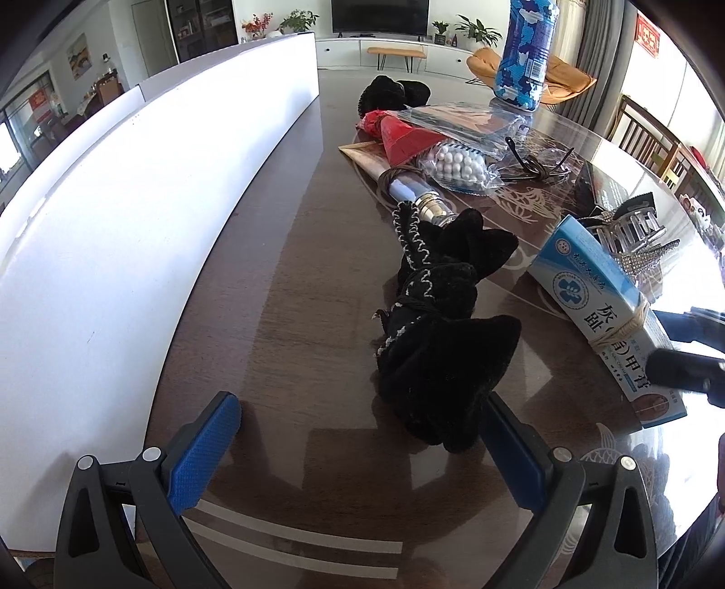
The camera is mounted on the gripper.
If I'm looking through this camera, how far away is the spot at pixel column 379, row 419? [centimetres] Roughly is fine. Close to 11 centimetres.
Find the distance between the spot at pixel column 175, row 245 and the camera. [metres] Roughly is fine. I'd say 0.12 metres.
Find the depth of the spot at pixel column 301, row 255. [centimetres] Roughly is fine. It's about 15 centimetres away.
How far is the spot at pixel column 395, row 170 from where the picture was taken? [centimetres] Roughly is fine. That's 15 centimetres.
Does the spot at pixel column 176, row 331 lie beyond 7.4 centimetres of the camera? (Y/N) Y.
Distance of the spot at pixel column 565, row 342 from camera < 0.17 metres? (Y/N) Y.
